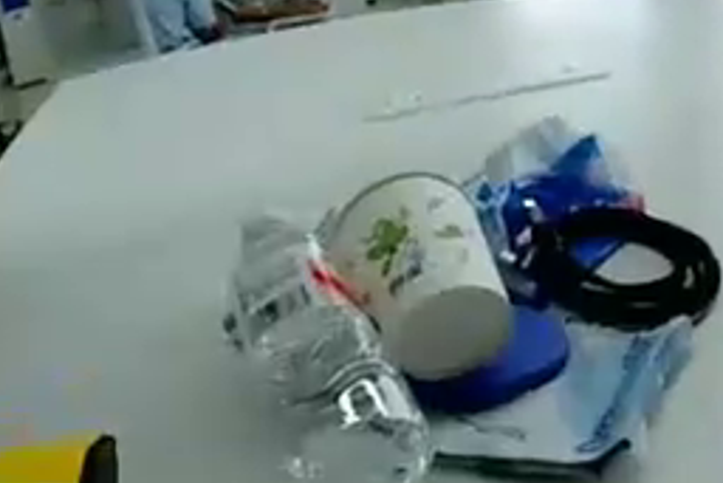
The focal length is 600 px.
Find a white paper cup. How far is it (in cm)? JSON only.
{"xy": [410, 247], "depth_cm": 25.0}
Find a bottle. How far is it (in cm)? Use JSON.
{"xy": [360, 439], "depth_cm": 20.6}
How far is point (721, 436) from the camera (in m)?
0.215
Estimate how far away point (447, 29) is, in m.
0.953
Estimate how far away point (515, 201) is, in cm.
33.2
